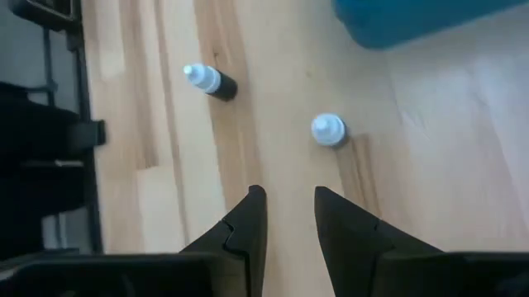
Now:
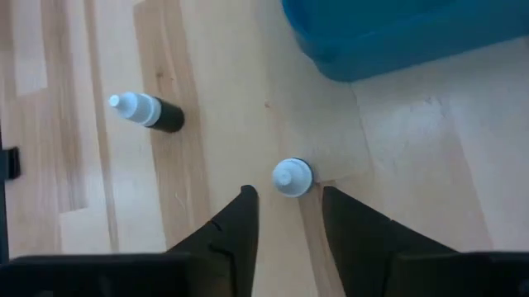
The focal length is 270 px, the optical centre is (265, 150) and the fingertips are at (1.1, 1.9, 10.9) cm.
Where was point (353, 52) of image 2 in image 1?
[381, 17]
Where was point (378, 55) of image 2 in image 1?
[404, 21]
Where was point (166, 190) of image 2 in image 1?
[223, 149]
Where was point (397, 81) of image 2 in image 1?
[426, 47]
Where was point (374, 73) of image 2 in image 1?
[404, 41]
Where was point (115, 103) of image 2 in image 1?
[188, 71]
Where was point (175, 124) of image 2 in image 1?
[230, 93]
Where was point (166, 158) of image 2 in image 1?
[222, 122]
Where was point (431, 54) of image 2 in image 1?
[457, 20]
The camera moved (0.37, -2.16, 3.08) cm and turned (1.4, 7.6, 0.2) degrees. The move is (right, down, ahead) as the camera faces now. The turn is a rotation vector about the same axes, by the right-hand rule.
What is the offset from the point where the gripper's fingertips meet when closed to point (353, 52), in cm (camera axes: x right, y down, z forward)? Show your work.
In image 1: (381, 17)
Lens distortion: small
Corrected for the turn = (381, 17) rotated by (-1.4, -7.6, -0.2) degrees = (339, 31)
Parallax in y = 31 − 52 = -21 px
Pixels from centre = 31 − 150 = -119 px
Depth = (focal length × move down − pixels from centre × move ahead) ÷ parallax = (270 × (-2.16) − (-119) × 3.08) ÷ (-21) = (-583.2 − (-366.52)) ÷ (-21) = -216.68 ÷ (-21) = 10.3 cm
Right of the camera = (x − centre x) × depth ÷ focal length = (353 − 265) × 10.3 ÷ 270 = 3.4 cm
Down from the camera = (y − centre y) × depth ÷ focal length = (52 − 150) × 10.3 ÷ 270 = -3.7 cm
From the fingertips = (right, down, depth) − fingertips = (3.4, -3.7, 10.3) − (1.1, 1.9, 10.9) = (2.3, -5.6, -0.6) cm
Would closing now pinch that exact spot? no
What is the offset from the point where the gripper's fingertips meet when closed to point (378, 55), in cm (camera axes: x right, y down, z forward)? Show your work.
In image 1: (404, 21)
Lens distortion: small
Corrected for the turn = (404, 21) rotated by (-1.4, -7.6, -0.2) degrees = (360, 35)
Parallax in y = 35 − 55 = -20 px
Pixels from centre = 35 − 150 = -115 px
Depth = (focal length × move down − pixels from centre × move ahead) ÷ parallax = (270 × (-2.16) − (-115) × 3.08) ÷ (-20) = (-583.2 − (-354.2)) ÷ (-20) = -229 ÷ (-20) = 11.4 cm
Right of the camera = (x − centre x) × depth ÷ focal length = (378 − 265) × 11.4 ÷ 270 = 4.8 cm
Down from the camera = (y − centre y) × depth ÷ focal length = (55 − 150) × 11.4 ÷ 270 = -4.0 cm
From the fingertips = (right, down, depth) − fingertips = (4.8, -4.0, 11.4) − (1.1, 1.9, 10.9) = (3.7, -5.9, 0.5) cm
Would closing now pinch that exact spot? no
